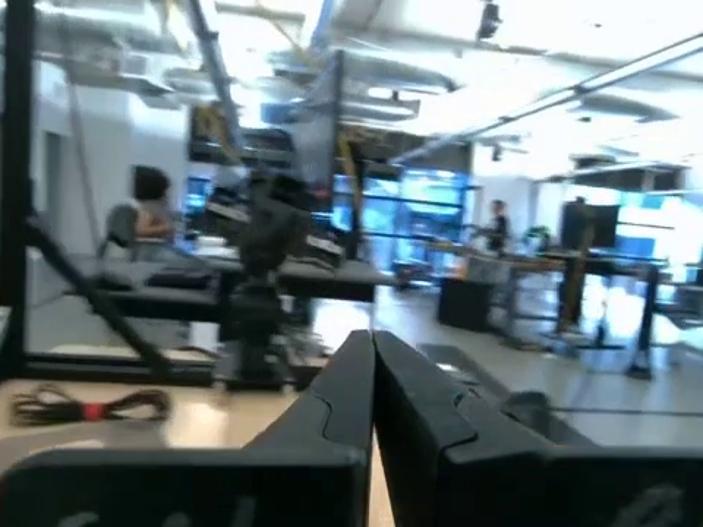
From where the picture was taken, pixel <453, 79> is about five hundred four centimetres away.
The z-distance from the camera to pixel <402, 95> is five hundred thirty-five centimetres.
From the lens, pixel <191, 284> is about one hundred sixteen centimetres away.
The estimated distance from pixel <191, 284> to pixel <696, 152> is five hundred forty-eight centimetres.
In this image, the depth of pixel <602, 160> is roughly five hundred twenty-five centimetres.
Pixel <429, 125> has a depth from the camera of five hundred forty-one centimetres.
